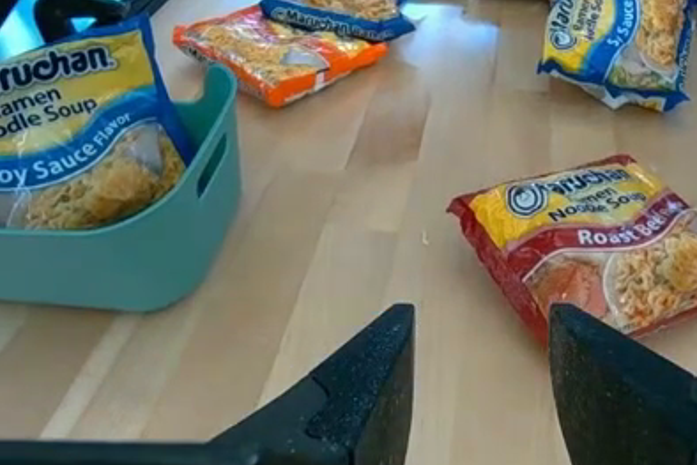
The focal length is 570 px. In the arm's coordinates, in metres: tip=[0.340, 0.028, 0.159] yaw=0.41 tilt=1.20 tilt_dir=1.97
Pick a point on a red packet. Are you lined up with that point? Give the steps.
Red packet: pixel (607, 246)
Where the gripper would land, going straight down: below the image
Offset right in the image ≈ 0.085 m
Offset up in the image ≈ 0.143 m
Image right, in the arm's axes = (cos(yaw), sin(yaw)) = (cos(0.41), sin(0.41)) = (0.917, 0.399)
Image up, in the arm's axes = (-sin(yaw), cos(yaw)) = (-0.399, 0.917)
Move = offset right * image right + offset up * image up = 0.085 * (0.917, 0.399) + 0.143 * (-0.399, 0.917) = (0.021, 0.165) m
Target = tip + move = (0.340, 0.028) + (0.021, 0.165) = (0.361, 0.193) m
Length of the move = sqrt(0.021^2 + 0.165^2) = 0.166 m
Lined up (within 0.02 m)? 0.166 >= 0.02, so no
